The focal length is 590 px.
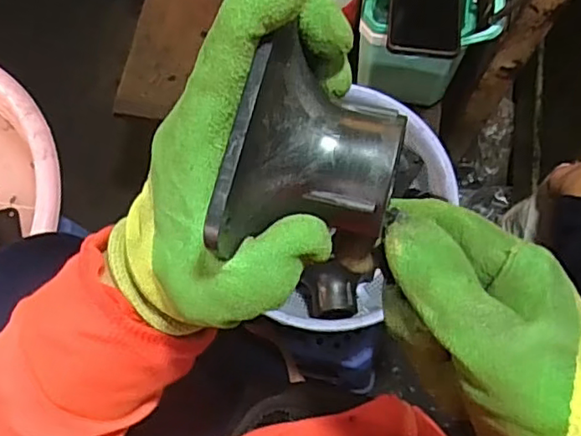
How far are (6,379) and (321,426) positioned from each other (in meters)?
0.211

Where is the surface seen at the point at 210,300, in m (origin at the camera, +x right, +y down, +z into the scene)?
(-0.027, 0.028, 0.199)

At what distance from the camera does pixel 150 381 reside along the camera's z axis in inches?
10.44

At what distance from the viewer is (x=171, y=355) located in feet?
0.849

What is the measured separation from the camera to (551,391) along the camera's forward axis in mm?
197

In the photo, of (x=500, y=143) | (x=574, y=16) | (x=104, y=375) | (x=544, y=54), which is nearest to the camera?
(x=104, y=375)

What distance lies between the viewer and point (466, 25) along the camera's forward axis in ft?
2.192

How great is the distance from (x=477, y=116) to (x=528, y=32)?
0.184 meters

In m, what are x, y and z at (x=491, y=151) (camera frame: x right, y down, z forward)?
(0.422, -0.139, 1.240)

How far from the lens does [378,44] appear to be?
676 mm

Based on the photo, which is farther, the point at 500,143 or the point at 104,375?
the point at 500,143

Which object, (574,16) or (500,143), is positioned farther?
(500,143)

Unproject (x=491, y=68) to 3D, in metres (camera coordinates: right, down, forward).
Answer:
(0.241, -0.179, 0.708)

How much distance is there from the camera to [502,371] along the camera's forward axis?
7.75 inches

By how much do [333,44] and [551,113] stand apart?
3.125 feet

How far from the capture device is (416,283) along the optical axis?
0.707 feet

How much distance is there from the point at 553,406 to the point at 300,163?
117mm

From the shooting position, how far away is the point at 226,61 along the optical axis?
0.186m

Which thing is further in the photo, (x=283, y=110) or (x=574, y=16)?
(x=574, y=16)

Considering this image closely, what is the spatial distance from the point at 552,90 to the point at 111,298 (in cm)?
101.6

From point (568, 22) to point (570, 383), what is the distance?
0.987 meters

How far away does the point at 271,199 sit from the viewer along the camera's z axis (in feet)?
0.655

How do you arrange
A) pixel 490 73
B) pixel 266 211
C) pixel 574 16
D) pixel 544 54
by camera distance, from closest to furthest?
pixel 266 211 → pixel 490 73 → pixel 574 16 → pixel 544 54
